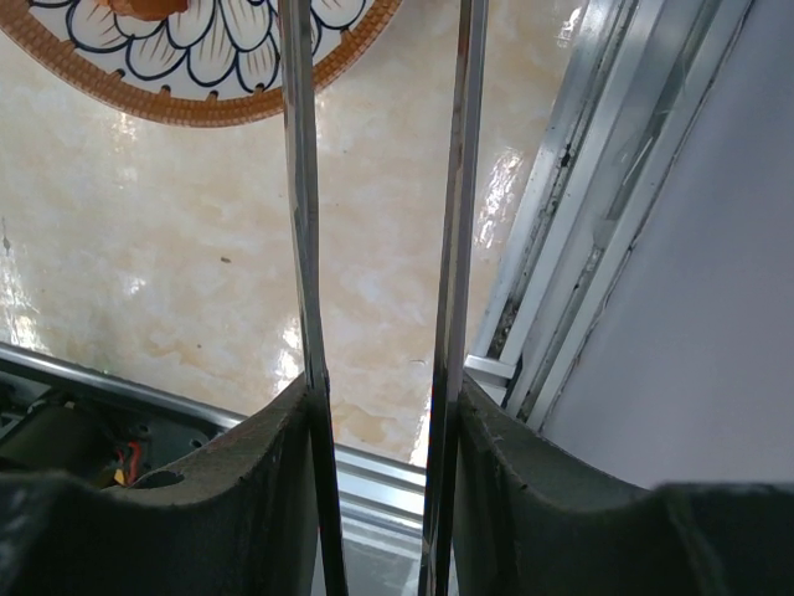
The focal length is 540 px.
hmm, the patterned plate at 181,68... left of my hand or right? left
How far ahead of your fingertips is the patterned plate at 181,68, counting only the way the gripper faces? 5.4 inches
